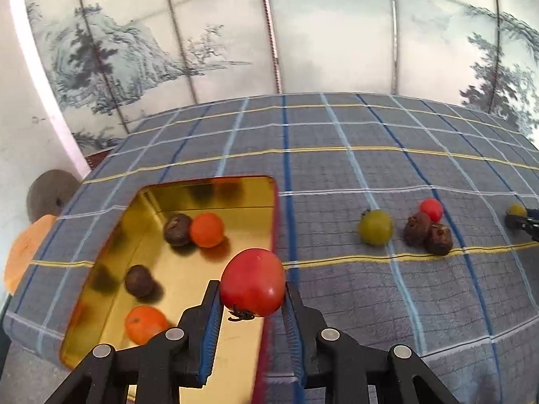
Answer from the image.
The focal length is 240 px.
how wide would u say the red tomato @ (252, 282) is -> 2.9 cm
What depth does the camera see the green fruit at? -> 21.8 cm
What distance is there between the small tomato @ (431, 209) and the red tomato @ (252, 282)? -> 24.4 cm
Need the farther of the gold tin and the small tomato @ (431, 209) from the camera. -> the gold tin
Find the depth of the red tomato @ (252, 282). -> 9.9 cm
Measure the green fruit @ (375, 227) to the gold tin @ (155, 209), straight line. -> 27.0 cm
